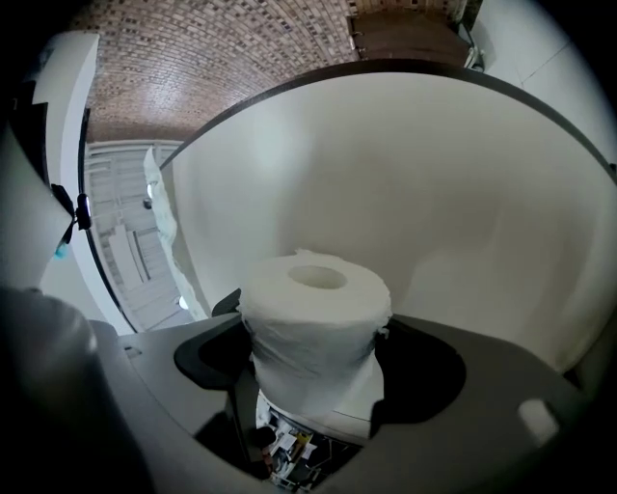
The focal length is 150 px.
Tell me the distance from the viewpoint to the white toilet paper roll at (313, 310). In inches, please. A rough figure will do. 2 inches.
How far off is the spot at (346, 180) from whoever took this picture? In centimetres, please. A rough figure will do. Depth: 13 centimetres.
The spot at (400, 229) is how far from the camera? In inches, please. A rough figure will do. I'd estimate 5 inches.
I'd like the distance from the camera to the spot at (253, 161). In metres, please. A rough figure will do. The depth is 0.16 metres.
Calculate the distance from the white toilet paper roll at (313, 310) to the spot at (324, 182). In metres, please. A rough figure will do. I'd say 0.12 metres.
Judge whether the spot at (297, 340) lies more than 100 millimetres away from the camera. no
